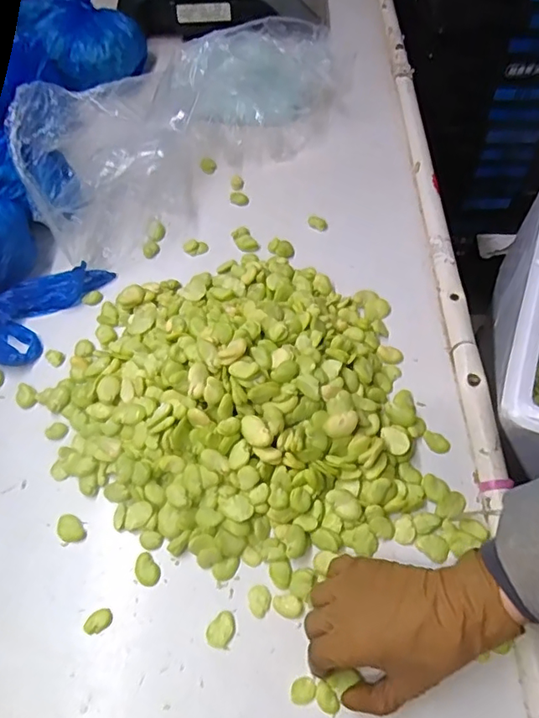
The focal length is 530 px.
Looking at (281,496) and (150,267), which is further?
(150,267)

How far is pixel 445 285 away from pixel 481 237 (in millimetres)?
749

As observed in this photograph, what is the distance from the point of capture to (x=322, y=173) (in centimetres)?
74.0

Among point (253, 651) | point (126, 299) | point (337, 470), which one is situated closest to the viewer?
point (253, 651)

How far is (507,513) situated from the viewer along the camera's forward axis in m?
0.383

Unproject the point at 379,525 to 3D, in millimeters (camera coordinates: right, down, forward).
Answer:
(95, 144, 462)

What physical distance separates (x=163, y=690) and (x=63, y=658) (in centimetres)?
8.4

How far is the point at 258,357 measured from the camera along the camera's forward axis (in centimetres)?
49.5

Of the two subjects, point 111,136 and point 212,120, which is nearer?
point 111,136

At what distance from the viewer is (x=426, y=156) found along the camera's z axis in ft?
2.267

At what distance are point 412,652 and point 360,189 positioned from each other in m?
0.564

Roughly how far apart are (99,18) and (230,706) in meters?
0.846

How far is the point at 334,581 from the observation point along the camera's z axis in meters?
0.401

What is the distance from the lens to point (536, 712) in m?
0.385

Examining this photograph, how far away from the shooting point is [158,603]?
44.1 cm

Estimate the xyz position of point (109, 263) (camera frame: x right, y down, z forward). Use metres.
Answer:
(-0.187, -0.111, 0.625)

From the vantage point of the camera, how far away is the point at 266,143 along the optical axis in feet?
2.403

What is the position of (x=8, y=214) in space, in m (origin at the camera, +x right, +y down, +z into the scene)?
(-0.279, -0.155, 0.571)

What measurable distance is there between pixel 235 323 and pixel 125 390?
0.413 ft

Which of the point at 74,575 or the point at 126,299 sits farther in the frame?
the point at 126,299

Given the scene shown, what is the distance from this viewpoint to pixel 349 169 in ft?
2.441

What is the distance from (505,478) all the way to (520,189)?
845 mm

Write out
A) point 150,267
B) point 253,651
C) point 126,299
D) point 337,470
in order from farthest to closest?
1. point 150,267
2. point 126,299
3. point 337,470
4. point 253,651
